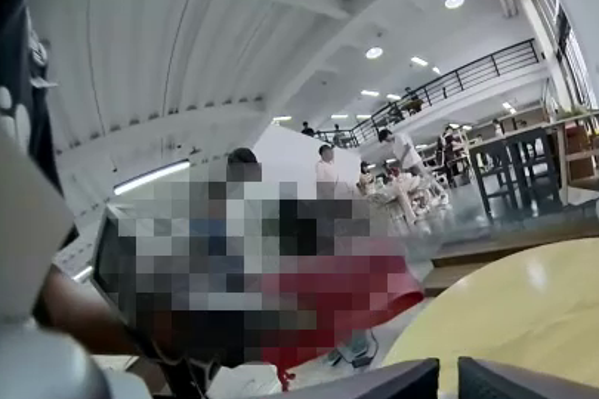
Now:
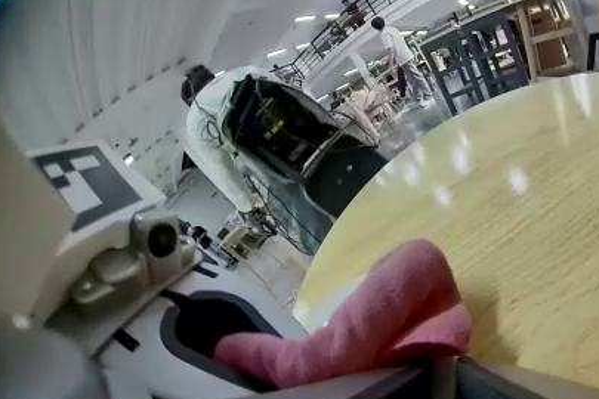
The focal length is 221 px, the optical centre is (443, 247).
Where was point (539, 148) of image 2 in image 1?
[577, 324]
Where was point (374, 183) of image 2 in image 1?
[435, 307]
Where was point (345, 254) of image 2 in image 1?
hidden
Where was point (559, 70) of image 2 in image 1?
[587, 181]
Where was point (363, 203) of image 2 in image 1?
[426, 325]
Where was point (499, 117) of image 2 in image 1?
[546, 274]
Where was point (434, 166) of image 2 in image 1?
[492, 312]
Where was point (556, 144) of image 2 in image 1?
[591, 323]
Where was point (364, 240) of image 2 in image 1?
hidden
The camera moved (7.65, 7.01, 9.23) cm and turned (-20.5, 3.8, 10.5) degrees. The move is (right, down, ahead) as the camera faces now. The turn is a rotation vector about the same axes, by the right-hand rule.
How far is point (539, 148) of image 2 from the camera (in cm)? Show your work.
In image 1: (577, 324)
Lens distortion: too large to triangulate
Depth by eye ≈ 20.1 cm
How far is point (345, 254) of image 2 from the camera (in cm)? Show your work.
In image 1: hidden, so can't triangulate
Depth by eye ≈ 24.7 cm
